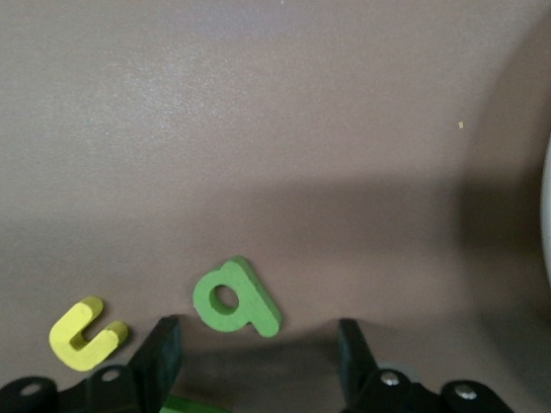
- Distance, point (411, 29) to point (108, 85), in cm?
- 11.3 cm.
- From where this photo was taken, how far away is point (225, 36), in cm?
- 14.2 cm.
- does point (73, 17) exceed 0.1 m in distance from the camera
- Yes.
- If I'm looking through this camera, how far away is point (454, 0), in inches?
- 5.3 in.
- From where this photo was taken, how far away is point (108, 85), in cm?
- 14.7 cm.
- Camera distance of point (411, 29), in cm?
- 13.6 cm.
